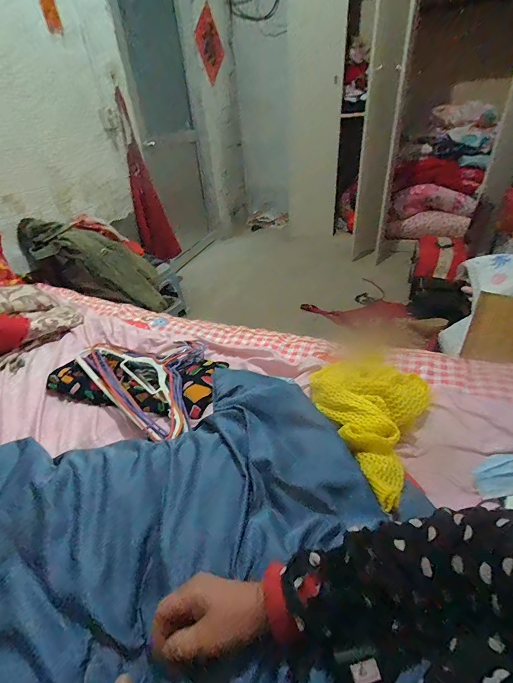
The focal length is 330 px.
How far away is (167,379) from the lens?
74.7cm

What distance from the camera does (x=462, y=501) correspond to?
0.554 meters

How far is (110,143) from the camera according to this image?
1809mm

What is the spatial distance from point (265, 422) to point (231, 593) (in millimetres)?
247

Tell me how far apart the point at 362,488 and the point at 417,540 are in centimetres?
17.0

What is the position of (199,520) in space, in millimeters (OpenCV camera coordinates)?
(-78, 243, 451)

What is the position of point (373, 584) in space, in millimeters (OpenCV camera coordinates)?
(109, 226, 310)

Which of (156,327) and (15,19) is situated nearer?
(156,327)

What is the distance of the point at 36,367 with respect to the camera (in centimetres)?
86.3

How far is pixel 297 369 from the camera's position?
2.660 ft

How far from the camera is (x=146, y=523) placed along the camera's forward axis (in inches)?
17.92

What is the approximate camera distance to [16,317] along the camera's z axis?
0.966m

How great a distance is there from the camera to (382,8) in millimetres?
1989

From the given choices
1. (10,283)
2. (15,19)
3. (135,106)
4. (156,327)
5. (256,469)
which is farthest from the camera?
(135,106)

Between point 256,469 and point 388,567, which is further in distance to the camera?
point 256,469

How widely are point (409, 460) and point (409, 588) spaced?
0.357 metres

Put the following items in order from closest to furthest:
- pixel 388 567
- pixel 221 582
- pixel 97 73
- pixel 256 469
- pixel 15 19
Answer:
1. pixel 388 567
2. pixel 221 582
3. pixel 256 469
4. pixel 15 19
5. pixel 97 73

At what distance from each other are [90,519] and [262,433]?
268 mm

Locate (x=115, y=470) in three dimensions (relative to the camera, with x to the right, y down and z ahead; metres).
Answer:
(-0.214, 0.197, 0.507)

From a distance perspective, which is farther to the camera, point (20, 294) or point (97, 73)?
point (97, 73)

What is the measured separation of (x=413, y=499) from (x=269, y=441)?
0.223 metres

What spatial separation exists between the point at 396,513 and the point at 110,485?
40.9 cm

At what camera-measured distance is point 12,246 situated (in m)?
1.413
